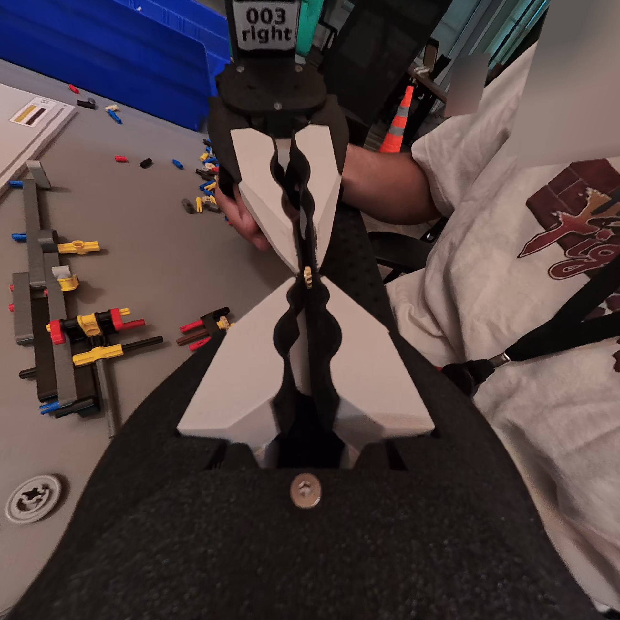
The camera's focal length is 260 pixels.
How far is the surface at <0, 382> from me, looking through this camera? Report lengths in metres. Digits only. 0.143
Could you estimate how far the surface at <491, 326> is from the camera? Report lengths in metres. Digits only. 0.223
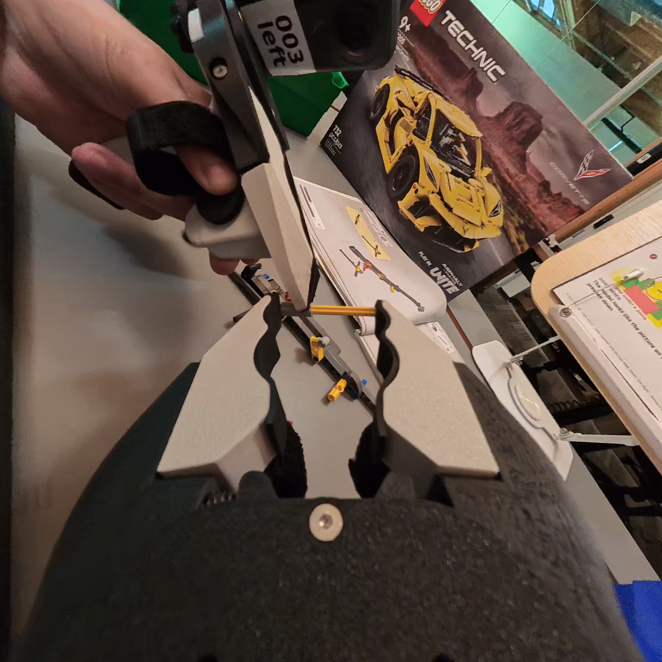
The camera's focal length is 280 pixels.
How far is the surface at <126, 309> from me, looking through this camera? Report lengths in metres. Digits only. 0.178
Could you estimate how far the surface at <431, 412> is from the camera? Report lengths in metres. Digits only. 0.075
